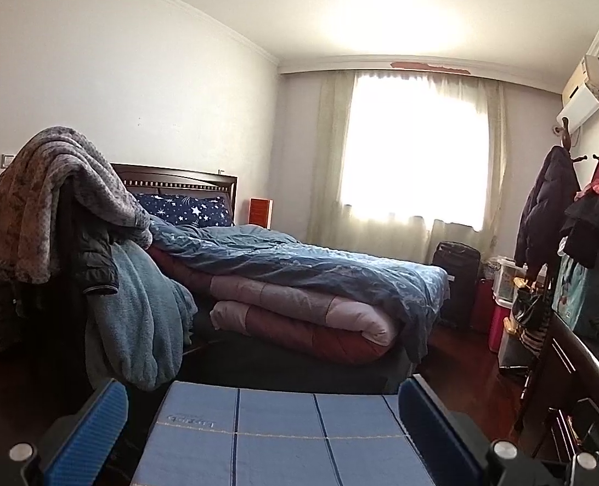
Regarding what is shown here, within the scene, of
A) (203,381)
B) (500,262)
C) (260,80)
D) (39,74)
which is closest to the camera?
(203,381)

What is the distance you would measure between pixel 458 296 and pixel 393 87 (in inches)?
86.45

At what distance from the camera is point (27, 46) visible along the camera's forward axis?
1.29 metres

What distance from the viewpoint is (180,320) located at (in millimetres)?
868

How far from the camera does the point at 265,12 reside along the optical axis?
2514 mm

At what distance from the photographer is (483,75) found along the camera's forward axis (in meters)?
2.72

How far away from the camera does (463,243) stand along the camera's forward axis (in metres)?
3.02

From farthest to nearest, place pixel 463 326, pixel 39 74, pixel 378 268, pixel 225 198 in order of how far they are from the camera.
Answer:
pixel 225 198 → pixel 463 326 → pixel 39 74 → pixel 378 268

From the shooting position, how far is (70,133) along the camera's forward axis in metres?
0.65

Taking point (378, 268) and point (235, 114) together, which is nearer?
point (378, 268)

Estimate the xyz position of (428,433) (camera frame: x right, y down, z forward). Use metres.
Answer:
(0.041, 0.056, 0.086)

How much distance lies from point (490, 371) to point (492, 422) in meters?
0.70

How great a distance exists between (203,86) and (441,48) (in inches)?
89.82

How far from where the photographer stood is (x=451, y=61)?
284.3cm

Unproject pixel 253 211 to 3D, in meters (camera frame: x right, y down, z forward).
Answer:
(-0.479, -0.335, 3.546)

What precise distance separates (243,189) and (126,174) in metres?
1.49

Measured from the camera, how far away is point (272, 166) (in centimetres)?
388.7

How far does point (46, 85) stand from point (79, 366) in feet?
6.14

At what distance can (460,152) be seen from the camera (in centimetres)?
299.1

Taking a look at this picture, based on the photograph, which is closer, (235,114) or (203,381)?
(203,381)

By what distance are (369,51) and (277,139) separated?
150.7 cm

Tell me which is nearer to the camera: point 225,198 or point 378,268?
point 378,268

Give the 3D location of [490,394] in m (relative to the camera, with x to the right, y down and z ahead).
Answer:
(1.185, 0.864, 1.655)
